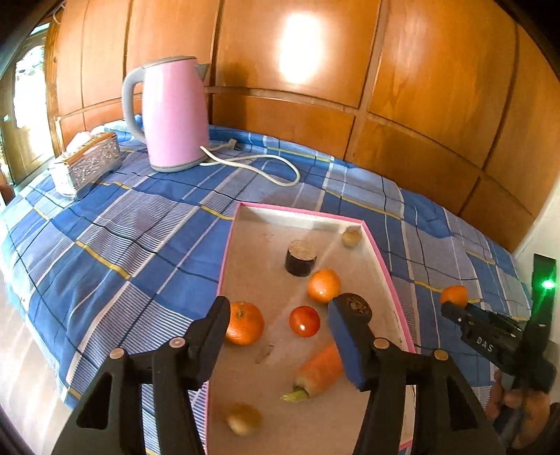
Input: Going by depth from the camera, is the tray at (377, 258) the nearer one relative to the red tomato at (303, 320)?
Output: No
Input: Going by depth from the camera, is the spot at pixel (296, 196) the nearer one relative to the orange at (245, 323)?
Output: No
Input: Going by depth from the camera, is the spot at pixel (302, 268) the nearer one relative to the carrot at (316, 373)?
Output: No
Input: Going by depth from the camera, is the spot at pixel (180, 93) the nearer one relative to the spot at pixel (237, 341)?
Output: No
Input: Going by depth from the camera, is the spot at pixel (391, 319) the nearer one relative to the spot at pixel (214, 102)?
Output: Yes
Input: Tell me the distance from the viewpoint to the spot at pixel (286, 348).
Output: 0.181 m.
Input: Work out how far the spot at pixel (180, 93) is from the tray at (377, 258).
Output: About 0.422 m.
